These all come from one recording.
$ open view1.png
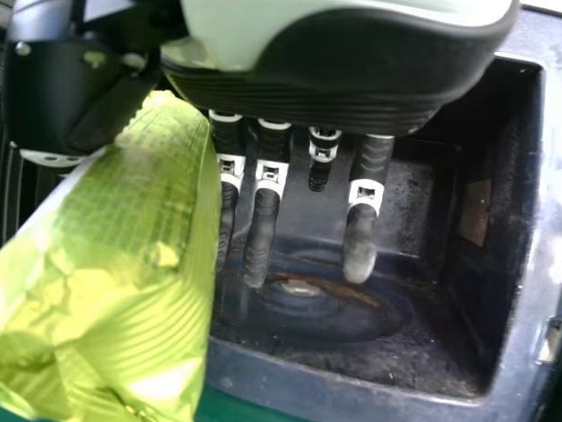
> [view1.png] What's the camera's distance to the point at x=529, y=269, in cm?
The point at x=529, y=269 sits about 14.2 cm away.
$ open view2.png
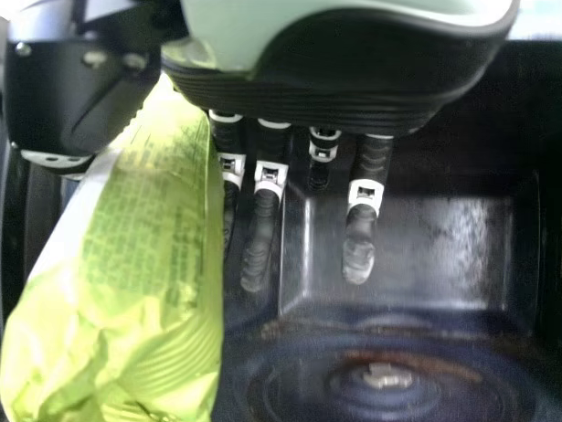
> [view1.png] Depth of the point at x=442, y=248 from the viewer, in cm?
38.4 cm from the camera.
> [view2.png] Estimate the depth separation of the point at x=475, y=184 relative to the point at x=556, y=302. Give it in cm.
By about 10.3 cm.
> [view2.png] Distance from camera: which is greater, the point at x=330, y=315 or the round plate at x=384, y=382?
That's the point at x=330, y=315.
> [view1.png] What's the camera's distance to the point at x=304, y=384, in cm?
The depth is 18.0 cm.
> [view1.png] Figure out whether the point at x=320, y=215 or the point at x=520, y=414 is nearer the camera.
Should be the point at x=520, y=414.
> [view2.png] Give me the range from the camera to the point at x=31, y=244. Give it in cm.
Depth: 17.4 cm.
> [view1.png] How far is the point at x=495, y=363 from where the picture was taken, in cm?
Estimated at 14.8 cm.
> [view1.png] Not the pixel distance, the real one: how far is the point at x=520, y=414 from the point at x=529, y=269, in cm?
Close to 8.6 cm.
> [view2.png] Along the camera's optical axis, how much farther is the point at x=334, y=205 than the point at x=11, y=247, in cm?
About 25.9 cm.
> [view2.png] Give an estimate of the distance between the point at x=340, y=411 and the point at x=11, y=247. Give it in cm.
It's about 23.7 cm.
